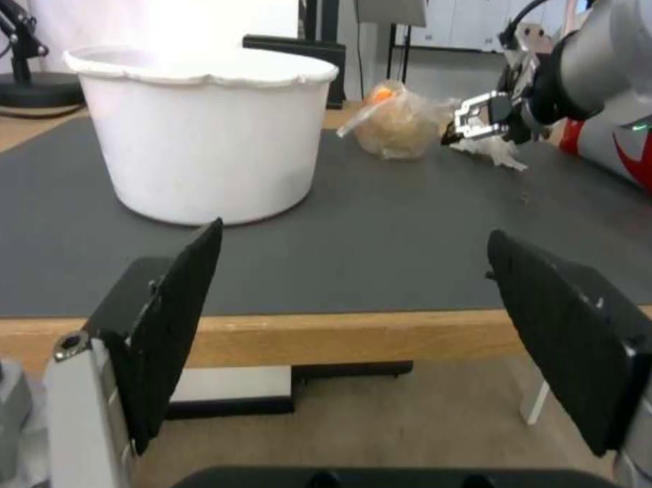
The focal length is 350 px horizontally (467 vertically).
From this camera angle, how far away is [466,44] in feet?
9.333

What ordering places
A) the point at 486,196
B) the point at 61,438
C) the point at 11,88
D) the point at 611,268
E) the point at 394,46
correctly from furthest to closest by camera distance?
the point at 394,46 → the point at 11,88 → the point at 486,196 → the point at 611,268 → the point at 61,438

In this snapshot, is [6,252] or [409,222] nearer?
[6,252]

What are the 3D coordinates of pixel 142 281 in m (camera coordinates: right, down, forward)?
(-0.047, 0.007, 0.089)

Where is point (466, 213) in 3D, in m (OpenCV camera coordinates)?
(0.137, -0.023, 0.338)

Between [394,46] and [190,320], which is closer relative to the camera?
[190,320]

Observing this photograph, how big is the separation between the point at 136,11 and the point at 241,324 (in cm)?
73.3

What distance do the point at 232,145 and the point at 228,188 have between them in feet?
0.088

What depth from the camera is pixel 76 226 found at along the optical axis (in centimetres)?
26.9

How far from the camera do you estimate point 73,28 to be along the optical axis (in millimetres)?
714

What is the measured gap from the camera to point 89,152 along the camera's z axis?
1.302 ft

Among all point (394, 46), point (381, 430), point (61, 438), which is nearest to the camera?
point (61, 438)

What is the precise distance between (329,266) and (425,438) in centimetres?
102.1

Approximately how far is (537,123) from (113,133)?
42.5 centimetres

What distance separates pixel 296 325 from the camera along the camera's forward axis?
0.686ft

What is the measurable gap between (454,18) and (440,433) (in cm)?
255.5

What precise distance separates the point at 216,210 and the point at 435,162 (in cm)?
30.2

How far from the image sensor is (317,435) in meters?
1.103

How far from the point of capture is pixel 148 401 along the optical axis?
82mm

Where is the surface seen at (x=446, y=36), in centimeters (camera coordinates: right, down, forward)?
(98.9, -127.5, 280.8)

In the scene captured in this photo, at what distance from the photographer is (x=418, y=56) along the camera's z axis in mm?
3008

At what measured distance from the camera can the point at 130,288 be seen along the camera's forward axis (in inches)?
3.42

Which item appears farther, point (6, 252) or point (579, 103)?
point (579, 103)
